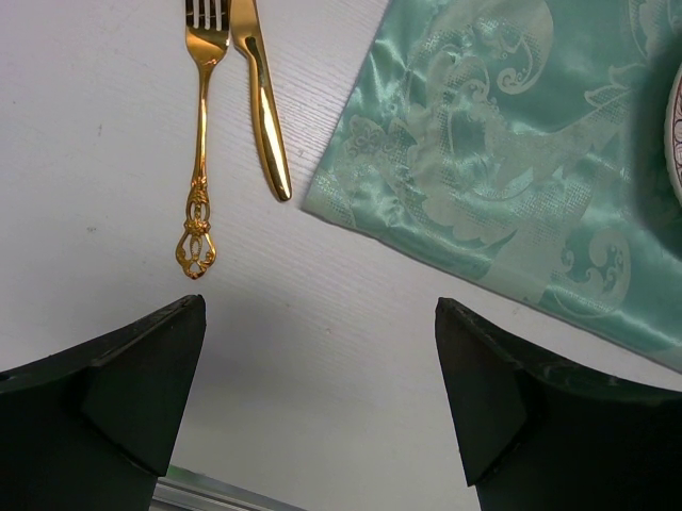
- If you guide a person sharing the camera's view toward the fork at x=207, y=43 by clock directions, with 12 straight ahead, is it closer to 3 o'clock or 9 o'clock?
= 9 o'clock
- Bucketing x into two bins where bin 0 is the right half, which does the fork at x=207, y=43 fall in, column 1 or column 0?
= column 1
- Hooking the cloth at x=496, y=149 and towing it rightward across the picture would take it which way, away from the centre or toward the centre?
= away from the centre
